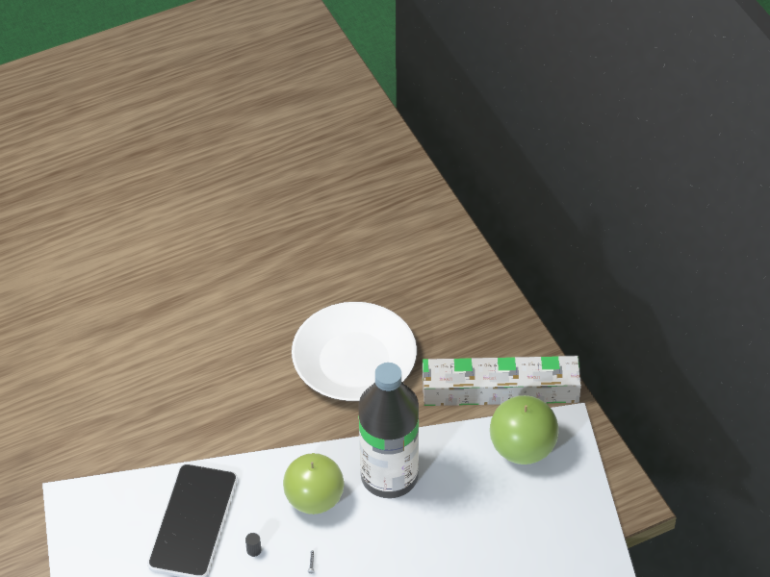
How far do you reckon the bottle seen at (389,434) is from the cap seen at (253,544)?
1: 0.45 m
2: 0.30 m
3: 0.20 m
3
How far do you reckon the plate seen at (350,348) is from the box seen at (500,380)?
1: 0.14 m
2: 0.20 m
2
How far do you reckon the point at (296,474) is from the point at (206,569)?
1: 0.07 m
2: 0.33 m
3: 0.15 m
3
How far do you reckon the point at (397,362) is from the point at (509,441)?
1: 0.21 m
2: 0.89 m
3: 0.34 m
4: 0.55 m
1
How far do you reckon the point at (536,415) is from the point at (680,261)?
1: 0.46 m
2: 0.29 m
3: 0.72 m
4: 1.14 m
2
